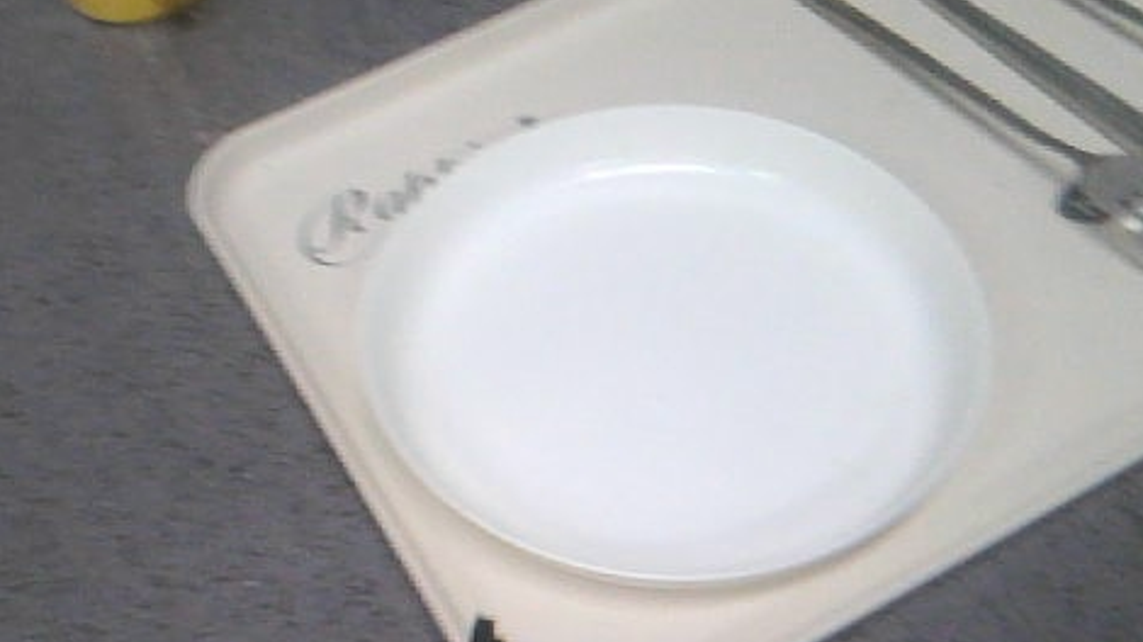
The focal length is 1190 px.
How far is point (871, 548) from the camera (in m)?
0.331
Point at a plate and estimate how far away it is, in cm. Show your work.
Position in the image: (679, 334)
Edges: (358, 345), (986, 345)
Size in the image = 986 - 358 = 628 px
Actual size ≈ 18.6 cm
Distance from the camera = focal length * actual size / size in the image = 1190 * 18.6 / 628 = 35.2 cm
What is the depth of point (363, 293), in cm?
38.0
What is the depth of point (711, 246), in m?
0.398
